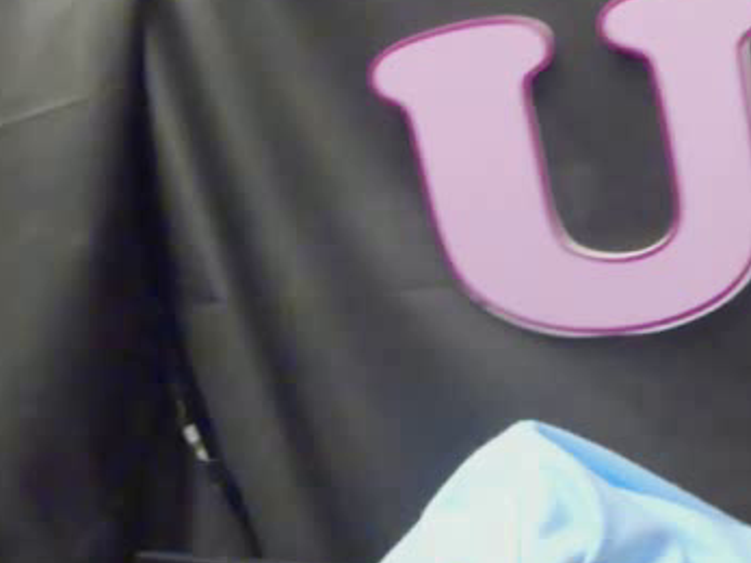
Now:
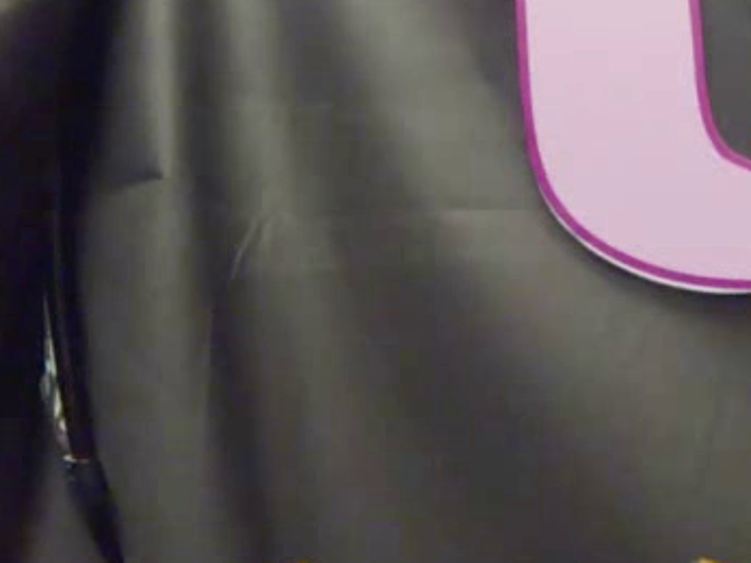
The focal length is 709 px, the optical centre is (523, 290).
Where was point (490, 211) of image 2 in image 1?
[431, 289]
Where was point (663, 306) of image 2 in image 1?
[548, 345]
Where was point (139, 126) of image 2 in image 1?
[196, 268]
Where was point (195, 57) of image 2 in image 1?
[218, 208]
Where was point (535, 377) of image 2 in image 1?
[476, 390]
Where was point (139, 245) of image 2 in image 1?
[219, 340]
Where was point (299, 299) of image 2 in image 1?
[327, 349]
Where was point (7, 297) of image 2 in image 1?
[148, 386]
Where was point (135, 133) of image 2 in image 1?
[195, 272]
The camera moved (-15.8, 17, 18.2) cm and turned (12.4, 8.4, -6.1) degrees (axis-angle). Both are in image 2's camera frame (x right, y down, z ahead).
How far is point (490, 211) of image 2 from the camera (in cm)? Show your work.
Same point in image 1: (431, 289)
Lens distortion: too large to triangulate
Estimated depth ≈ 40.6 cm
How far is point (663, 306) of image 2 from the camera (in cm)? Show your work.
Same point in image 1: (548, 345)
Lens distortion: too large to triangulate
Estimated depth ≈ 39.5 cm
